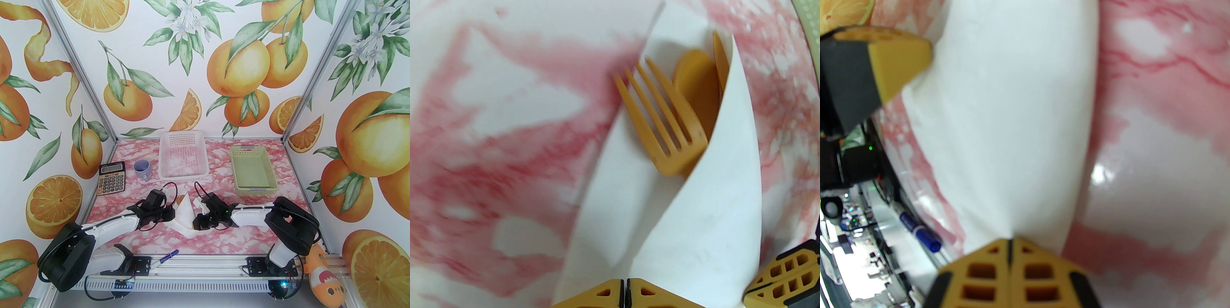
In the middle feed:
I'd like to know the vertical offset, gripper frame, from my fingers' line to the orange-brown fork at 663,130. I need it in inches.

2.2 inches up

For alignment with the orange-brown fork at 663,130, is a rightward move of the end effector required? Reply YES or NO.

YES

